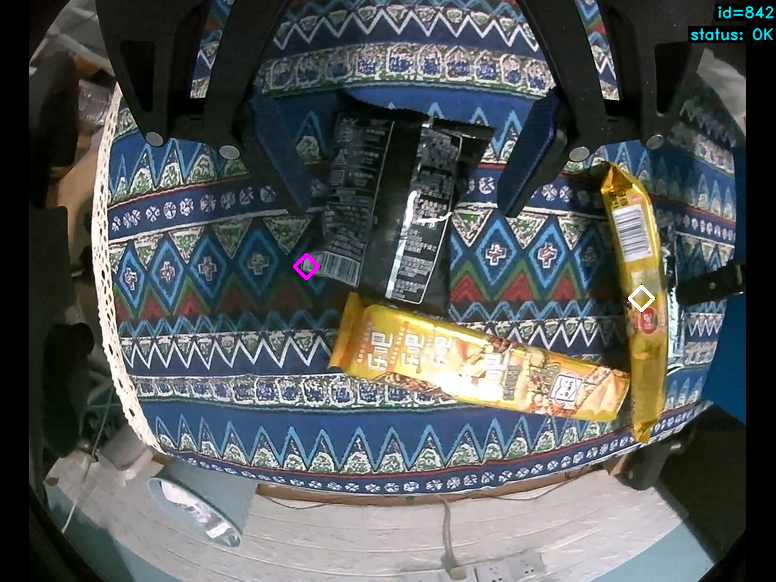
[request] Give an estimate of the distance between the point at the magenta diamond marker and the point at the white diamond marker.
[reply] 0.201m
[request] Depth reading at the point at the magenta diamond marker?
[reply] 0.142m
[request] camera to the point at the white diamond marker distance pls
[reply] 0.130m
